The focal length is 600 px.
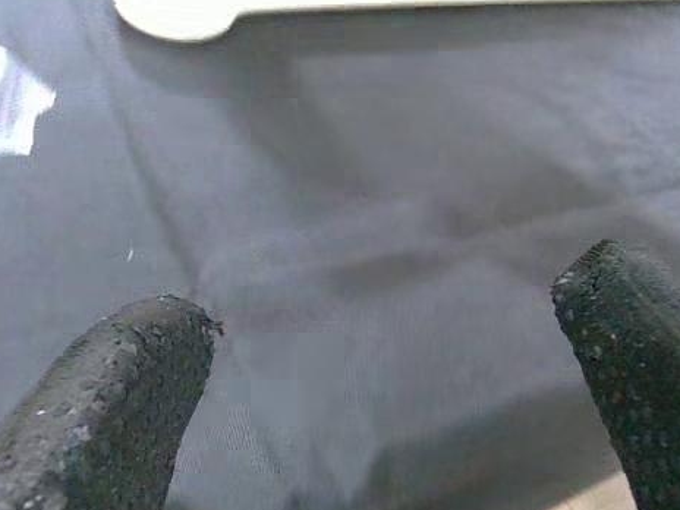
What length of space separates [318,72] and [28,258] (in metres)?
0.150

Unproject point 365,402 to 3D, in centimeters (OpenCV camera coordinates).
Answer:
(0.8, 4.7, 18.7)

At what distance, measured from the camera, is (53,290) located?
18.3cm

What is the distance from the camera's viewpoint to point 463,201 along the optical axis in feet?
0.808

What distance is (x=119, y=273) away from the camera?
0.630ft

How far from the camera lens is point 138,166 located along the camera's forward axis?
22.0cm

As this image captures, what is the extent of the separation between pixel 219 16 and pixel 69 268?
0.141 m

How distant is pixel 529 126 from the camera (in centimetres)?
28.5

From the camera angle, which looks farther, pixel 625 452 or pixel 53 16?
pixel 53 16

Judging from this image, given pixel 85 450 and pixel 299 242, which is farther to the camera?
pixel 299 242

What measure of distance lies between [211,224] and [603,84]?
23.2cm

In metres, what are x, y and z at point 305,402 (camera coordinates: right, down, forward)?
(-0.011, 0.045, 0.183)

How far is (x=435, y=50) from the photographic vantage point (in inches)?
11.99

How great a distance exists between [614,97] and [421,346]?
0.201m

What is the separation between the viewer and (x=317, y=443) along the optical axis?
0.176 metres

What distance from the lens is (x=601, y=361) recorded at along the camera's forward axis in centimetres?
8.8

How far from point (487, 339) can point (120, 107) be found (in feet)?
0.543

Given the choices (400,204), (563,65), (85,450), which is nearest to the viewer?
(85,450)

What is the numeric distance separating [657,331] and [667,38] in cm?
36.3

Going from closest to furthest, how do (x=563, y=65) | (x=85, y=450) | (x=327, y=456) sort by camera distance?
(x=85, y=450) < (x=327, y=456) < (x=563, y=65)

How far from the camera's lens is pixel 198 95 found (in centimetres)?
24.9

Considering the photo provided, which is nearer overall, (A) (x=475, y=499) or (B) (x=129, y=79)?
(A) (x=475, y=499)

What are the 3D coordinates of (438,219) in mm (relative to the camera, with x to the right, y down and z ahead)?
(39, -14, 238)
